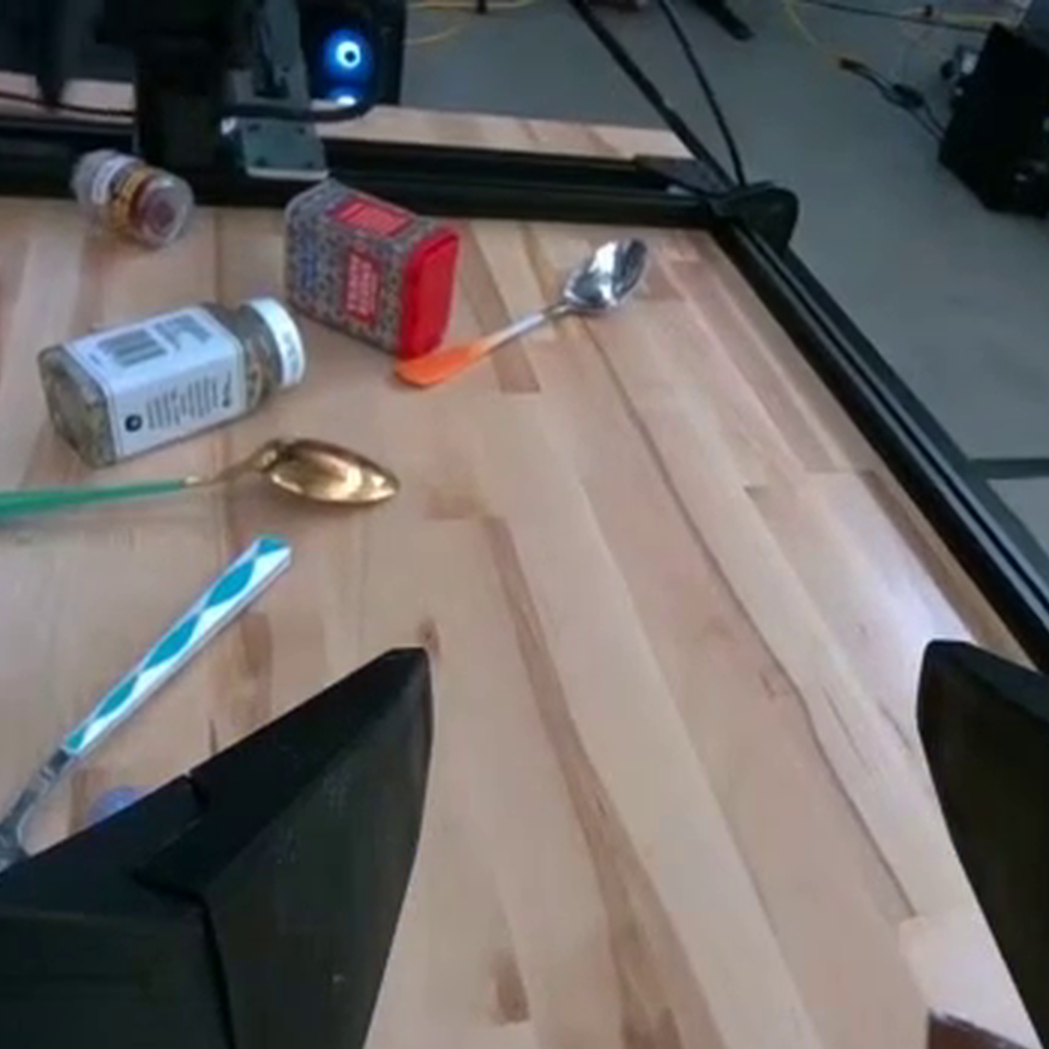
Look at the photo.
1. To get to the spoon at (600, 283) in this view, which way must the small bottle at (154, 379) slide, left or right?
Right
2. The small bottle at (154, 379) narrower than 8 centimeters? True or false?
True
